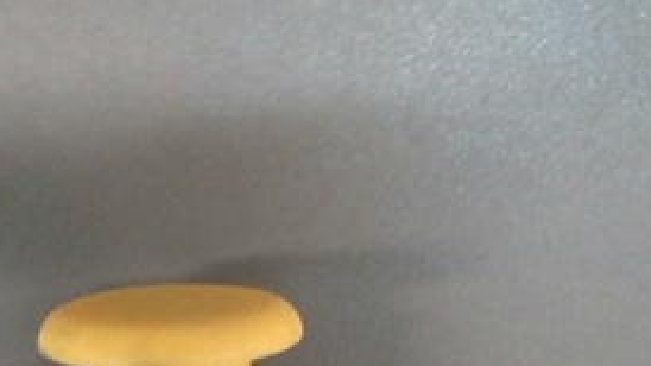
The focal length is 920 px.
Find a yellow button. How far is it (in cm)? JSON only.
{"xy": [160, 341], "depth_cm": 13.1}
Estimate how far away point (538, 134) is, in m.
0.16
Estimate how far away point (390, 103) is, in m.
0.16
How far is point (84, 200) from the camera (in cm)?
16.7
